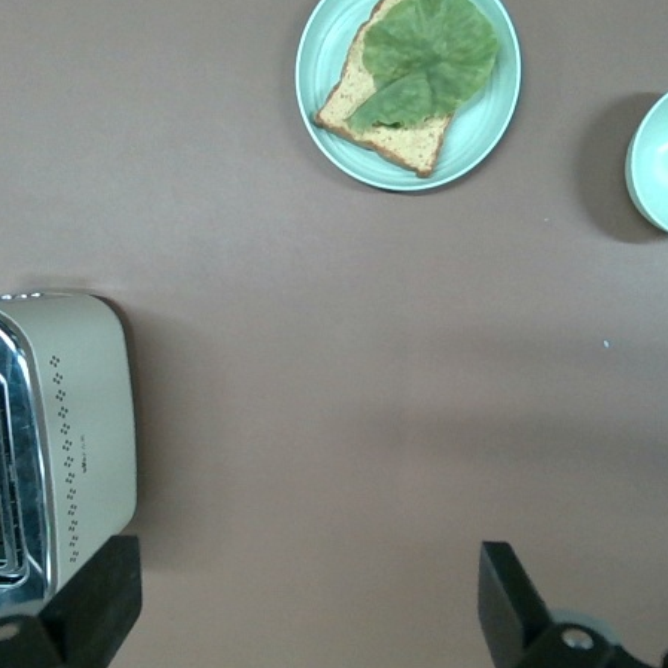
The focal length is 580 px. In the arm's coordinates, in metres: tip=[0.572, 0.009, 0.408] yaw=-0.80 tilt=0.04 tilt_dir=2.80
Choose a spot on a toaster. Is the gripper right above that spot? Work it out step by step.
Toaster: pixel (12, 378)
Spot straight below the gripper: (353, 372)
Gap right in the image ≈ -0.234 m
Gap up in the image ≈ 0.024 m
Image right, in the arm's axes = (cos(yaw), sin(yaw)) = (cos(-0.80), sin(-0.80)) = (0.697, -0.717)
Image up, in the arm's axes = (-sin(yaw), cos(yaw)) = (0.717, 0.697)
Move = gap right * image right + gap up * image up = -0.234 * (0.697, -0.717) + 0.024 * (0.717, 0.697) = (-0.146, 0.185) m
Goal = tip + move = (0.572, 0.009) + (-0.146, 0.185) = (0.426, 0.194) m
Length of the move = sqrt((-0.146)^2 + 0.185^2) = 0.236 m
Lined up (within 0.02 m)? 0.236 >= 0.02, so no
